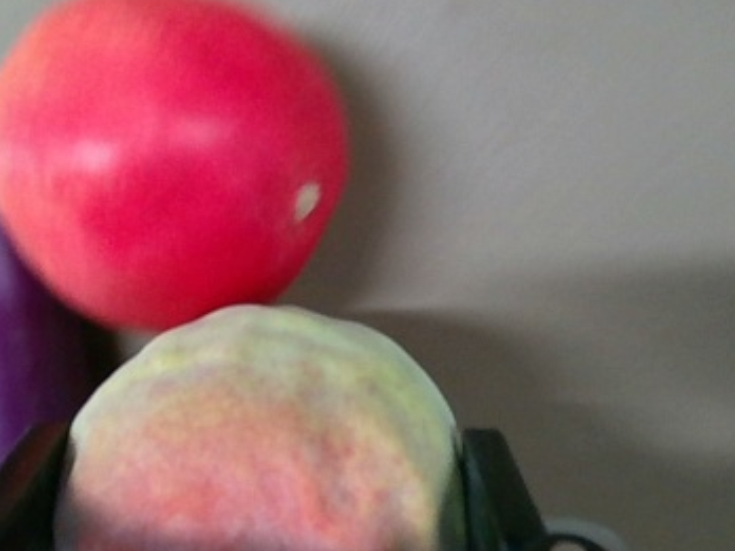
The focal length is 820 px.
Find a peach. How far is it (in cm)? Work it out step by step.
Location: (262, 484)
Opposite edges: (64, 485), (459, 485)
Span in pixels = 459 - 64 = 395 px
True span ≈ 6.5 cm
Distance = focal length × true span / span in pixels = 820 × 6.5 / 395 = 13.5 cm
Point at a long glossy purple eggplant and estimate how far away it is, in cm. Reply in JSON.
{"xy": [13, 359], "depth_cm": 19.3}
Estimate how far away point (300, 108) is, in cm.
17.3
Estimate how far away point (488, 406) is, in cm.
20.1
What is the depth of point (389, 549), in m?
0.12
